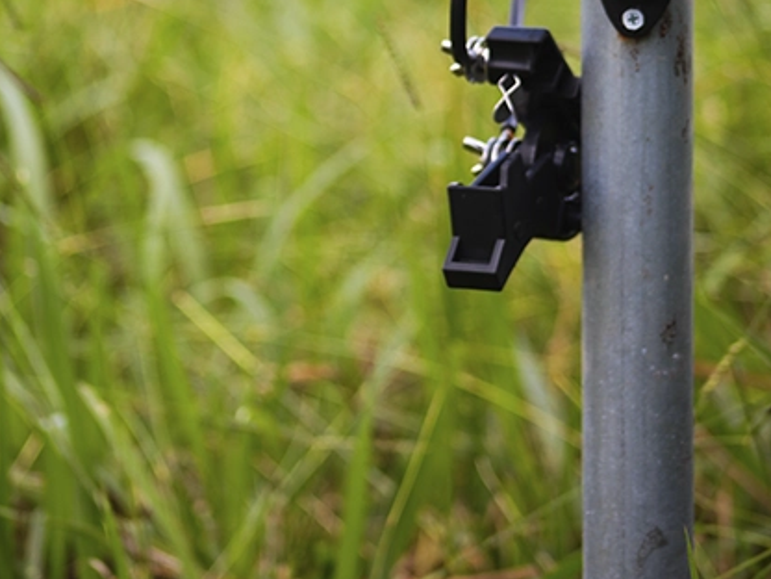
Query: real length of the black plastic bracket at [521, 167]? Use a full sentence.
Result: Based on the photo, the length of the black plastic bracket at [521, 167] is estimated at 4.0 in.
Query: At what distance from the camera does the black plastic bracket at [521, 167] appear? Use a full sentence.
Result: In camera coordinates, the black plastic bracket at [521, 167] has a depth of 33.7 in.
